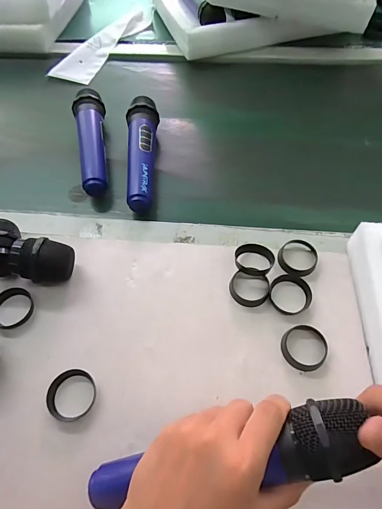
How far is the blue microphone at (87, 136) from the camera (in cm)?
48.9
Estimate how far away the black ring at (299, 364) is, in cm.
32.8
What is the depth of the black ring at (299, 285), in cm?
35.7
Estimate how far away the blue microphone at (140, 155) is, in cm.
46.4
